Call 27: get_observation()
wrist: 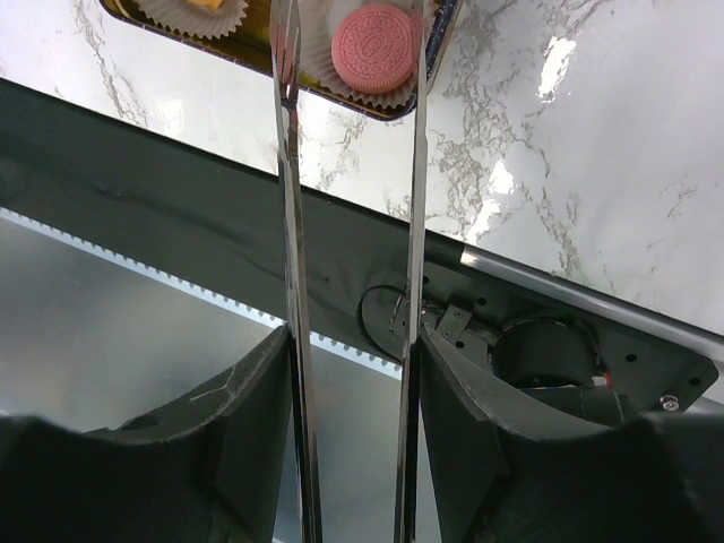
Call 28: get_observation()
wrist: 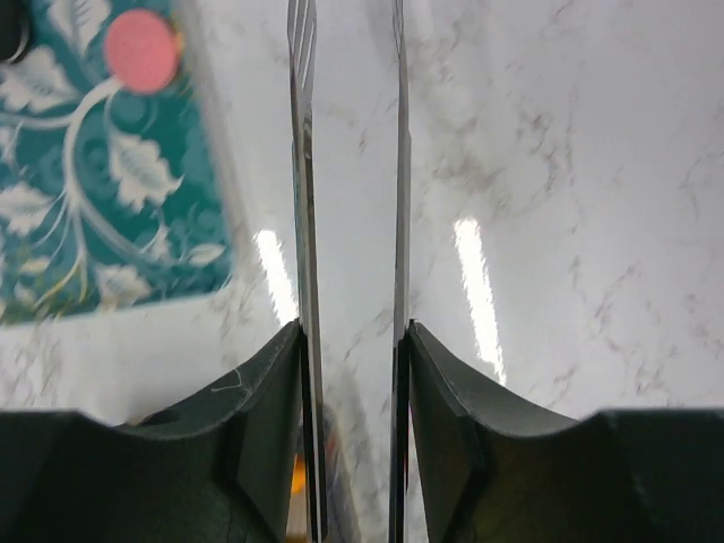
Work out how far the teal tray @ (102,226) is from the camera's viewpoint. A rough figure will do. around 29 cm
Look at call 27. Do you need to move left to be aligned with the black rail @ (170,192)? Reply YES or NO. YES
